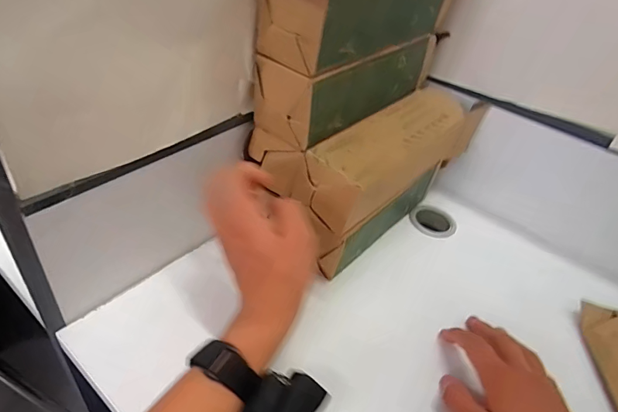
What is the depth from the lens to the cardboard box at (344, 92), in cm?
43.3
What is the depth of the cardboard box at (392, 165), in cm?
45.5
